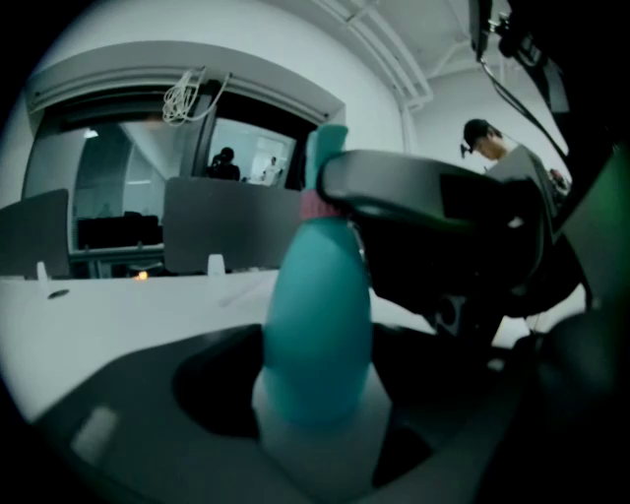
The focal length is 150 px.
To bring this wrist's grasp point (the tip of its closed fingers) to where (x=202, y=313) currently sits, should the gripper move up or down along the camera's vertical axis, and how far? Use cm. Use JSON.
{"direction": "down", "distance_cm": 4.1}

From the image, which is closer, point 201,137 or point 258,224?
point 258,224

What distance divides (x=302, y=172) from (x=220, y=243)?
0.887 metres

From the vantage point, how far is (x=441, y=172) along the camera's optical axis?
0.045m

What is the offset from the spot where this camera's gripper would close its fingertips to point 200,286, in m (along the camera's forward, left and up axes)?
(0.161, 0.261, -0.023)

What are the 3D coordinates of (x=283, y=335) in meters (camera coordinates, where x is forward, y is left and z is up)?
(0.065, 0.016, -0.040)

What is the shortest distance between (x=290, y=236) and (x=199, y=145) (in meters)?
0.684

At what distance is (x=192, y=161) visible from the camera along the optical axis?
0.504 metres

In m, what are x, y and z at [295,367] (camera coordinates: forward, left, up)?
(0.061, 0.010, -0.056)

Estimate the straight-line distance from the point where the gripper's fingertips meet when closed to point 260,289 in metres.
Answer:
0.232

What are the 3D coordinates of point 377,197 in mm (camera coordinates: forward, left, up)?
(56, -25, 22)

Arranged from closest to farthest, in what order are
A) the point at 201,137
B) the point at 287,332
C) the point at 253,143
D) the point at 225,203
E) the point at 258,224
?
1. the point at 287,332
2. the point at 225,203
3. the point at 258,224
4. the point at 201,137
5. the point at 253,143

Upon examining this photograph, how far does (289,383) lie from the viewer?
0.201 feet

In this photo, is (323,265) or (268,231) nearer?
(323,265)

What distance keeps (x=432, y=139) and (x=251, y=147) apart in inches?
158.11

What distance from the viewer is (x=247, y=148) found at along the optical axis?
10.664 ft

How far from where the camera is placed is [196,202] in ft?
0.952

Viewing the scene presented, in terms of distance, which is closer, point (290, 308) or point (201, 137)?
point (290, 308)

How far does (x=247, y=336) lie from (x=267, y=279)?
0.320 meters

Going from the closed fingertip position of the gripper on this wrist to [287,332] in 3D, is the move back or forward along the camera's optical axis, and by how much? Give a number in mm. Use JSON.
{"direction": "back", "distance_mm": 46}

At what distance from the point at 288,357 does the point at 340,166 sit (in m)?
0.093

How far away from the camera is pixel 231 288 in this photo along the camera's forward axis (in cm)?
28.7

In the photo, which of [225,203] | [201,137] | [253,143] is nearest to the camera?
[225,203]

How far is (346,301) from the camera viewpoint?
6.5cm

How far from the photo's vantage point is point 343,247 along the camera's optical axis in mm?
72

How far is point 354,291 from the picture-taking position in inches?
2.68

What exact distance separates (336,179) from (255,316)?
0.216m
